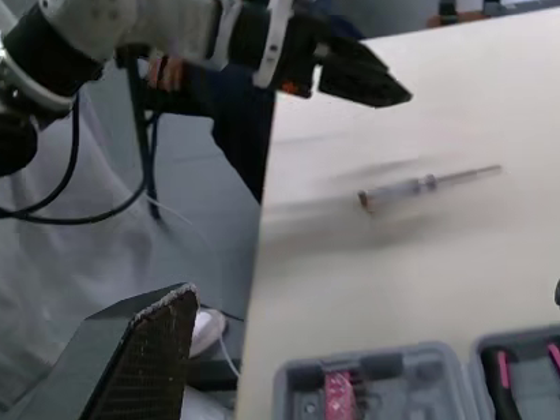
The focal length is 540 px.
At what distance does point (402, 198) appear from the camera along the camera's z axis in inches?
18.59

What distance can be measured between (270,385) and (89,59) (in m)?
0.266

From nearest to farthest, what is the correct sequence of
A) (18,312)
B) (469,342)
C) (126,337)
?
(126,337) < (469,342) < (18,312)

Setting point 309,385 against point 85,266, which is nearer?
point 309,385

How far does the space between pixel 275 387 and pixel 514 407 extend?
0.148 metres

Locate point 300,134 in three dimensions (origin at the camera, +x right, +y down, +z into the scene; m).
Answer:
(0.023, -0.081, 0.589)

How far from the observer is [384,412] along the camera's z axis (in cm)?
31.5

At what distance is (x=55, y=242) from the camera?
2.908ft

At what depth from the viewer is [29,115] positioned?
0.407m

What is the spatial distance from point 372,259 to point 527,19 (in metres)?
0.438

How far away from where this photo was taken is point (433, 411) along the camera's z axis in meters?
0.306

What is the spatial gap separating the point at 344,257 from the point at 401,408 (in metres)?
0.150

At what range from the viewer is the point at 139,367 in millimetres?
73

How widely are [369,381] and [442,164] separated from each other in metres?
0.240

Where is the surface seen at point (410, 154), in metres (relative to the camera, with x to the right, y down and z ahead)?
(0.127, -0.053, 0.515)

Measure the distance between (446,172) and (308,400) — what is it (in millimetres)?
253

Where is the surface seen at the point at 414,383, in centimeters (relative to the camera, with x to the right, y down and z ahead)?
(8.5, 11.0, 32.4)

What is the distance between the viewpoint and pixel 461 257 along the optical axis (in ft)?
1.331

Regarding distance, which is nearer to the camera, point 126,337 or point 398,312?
point 126,337

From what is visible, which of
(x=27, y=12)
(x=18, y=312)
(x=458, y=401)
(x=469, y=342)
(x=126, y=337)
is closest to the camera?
(x=126, y=337)

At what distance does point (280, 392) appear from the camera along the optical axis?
1.107 ft

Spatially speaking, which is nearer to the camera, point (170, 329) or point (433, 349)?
point (170, 329)

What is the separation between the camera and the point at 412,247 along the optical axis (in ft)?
1.397
